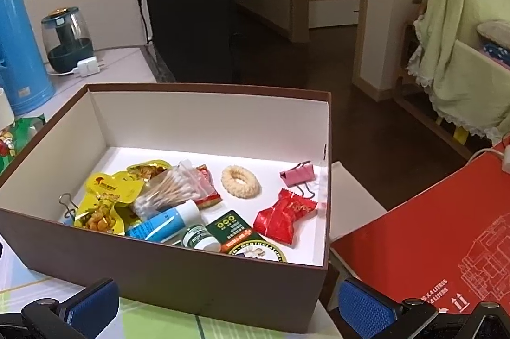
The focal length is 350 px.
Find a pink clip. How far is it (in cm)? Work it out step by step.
Location: (299, 173)
Edge pixels: (282, 180), (314, 170)
Apparent size = sqrt((314 - 282)^2 + (180 - 170)^2) = 34 px
Physical size ≈ 4.5 cm
Depth = focal length * physical size / apparent size = 350 * 4.5 / 34 = 46.3 cm
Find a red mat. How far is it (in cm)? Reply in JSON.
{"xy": [505, 243], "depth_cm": 44.7}
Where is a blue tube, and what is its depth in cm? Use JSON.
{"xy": [162, 224], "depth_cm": 38.8}
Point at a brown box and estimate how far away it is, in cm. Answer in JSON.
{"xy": [171, 280], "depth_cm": 28.7}
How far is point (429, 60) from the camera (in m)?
1.472
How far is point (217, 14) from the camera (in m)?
1.032
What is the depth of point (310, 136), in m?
0.437
